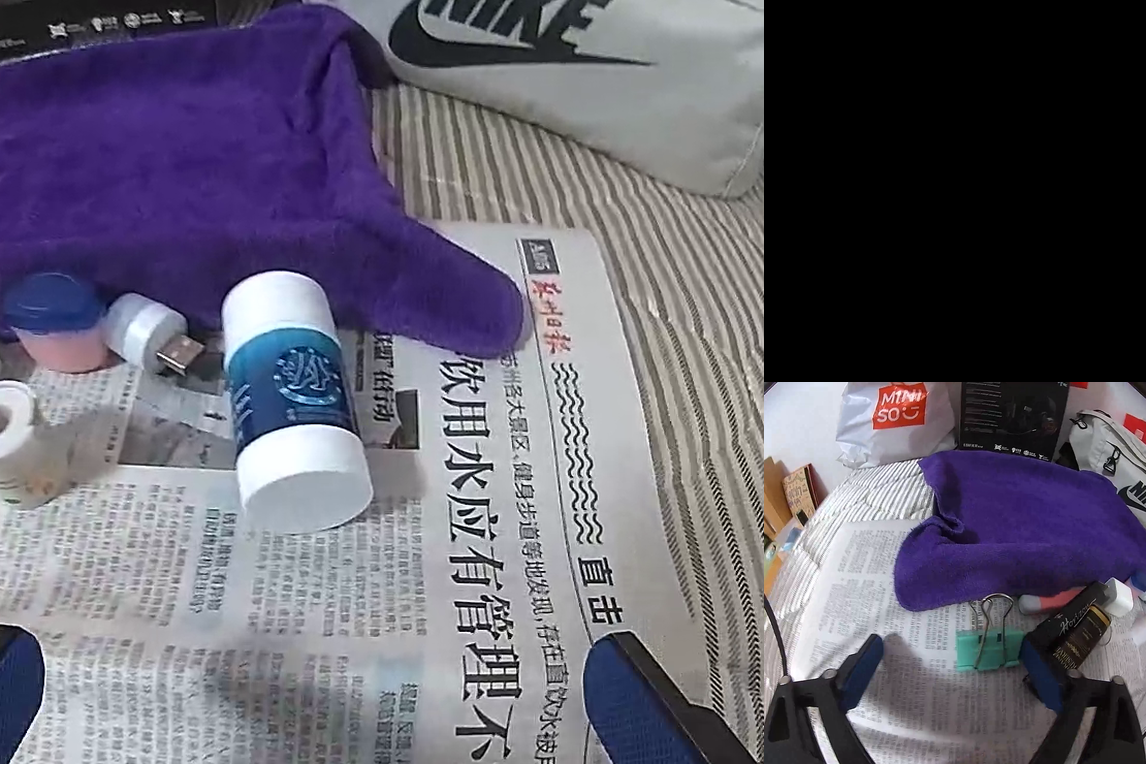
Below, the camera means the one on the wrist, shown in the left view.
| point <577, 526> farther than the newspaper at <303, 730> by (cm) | 4 |
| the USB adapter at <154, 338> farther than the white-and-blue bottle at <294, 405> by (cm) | 3 |
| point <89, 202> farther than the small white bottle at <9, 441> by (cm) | 11 |
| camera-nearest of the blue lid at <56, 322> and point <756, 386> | blue lid at <56, 322> |
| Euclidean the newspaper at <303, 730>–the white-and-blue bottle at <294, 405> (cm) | 9 |
